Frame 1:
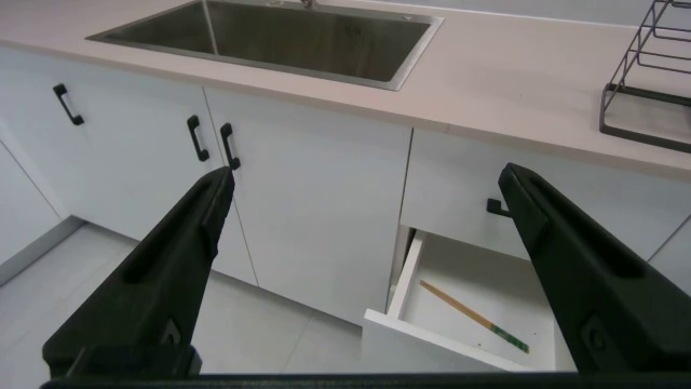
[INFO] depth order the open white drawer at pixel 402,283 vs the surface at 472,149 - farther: The open white drawer at pixel 402,283.
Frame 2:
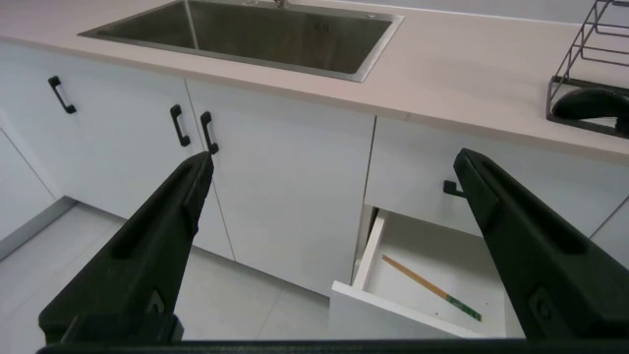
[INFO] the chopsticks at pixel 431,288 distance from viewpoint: 710 mm.
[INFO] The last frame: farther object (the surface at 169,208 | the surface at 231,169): The surface at 231,169.
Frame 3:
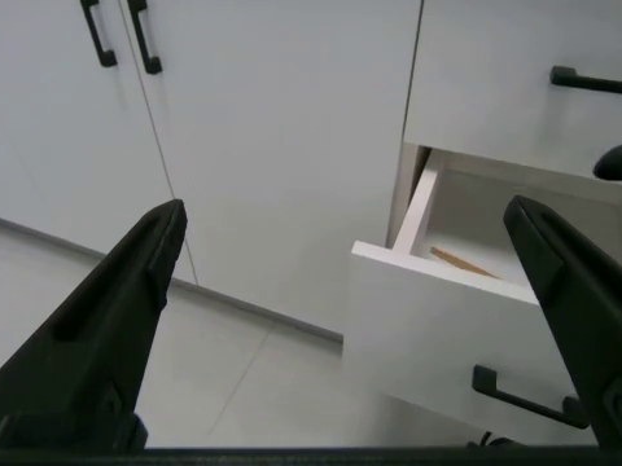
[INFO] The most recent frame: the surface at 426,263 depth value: 371 mm.
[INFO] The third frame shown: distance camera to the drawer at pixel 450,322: 388 mm.
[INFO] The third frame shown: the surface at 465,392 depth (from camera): 440 mm.
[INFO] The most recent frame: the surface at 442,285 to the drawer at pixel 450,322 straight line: 48 mm.
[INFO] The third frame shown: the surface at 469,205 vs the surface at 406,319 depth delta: 278 mm.
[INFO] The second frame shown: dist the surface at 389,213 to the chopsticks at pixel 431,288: 200 mm.
